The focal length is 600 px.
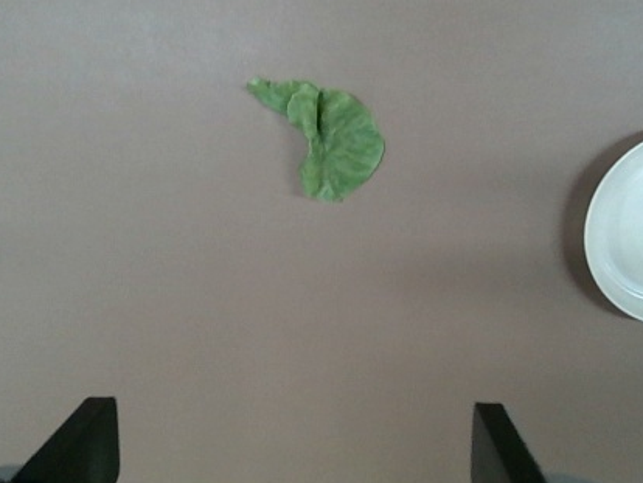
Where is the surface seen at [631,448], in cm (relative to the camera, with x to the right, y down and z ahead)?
(33.5, 22.3, 65.3)

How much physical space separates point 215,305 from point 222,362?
65 mm

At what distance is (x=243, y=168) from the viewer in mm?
601

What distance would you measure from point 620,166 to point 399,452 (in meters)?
0.377

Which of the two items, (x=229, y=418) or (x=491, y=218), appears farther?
(x=229, y=418)

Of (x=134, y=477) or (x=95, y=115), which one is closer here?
(x=95, y=115)

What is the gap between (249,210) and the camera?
612 mm

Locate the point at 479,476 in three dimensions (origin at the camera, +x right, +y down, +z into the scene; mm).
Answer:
(38, 56, 147)

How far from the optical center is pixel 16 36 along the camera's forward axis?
580mm

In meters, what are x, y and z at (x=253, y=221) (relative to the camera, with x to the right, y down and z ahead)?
(-0.068, -0.021, 0.614)

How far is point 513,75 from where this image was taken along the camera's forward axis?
1.852ft

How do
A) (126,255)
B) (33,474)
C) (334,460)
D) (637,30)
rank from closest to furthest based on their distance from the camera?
(33,474)
(637,30)
(126,255)
(334,460)

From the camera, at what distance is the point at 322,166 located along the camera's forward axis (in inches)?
23.21

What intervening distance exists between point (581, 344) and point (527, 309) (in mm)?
70

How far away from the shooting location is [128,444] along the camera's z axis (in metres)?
0.685

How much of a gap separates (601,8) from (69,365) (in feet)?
2.145

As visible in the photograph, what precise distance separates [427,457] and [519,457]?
0.582 meters

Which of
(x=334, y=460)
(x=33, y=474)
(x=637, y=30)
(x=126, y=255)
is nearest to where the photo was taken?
(x=33, y=474)

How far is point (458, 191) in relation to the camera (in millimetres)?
595

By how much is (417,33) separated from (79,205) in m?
0.380

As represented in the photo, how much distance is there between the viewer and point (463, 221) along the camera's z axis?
60.2cm

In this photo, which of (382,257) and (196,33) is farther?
(382,257)

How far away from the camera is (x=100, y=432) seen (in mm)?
145
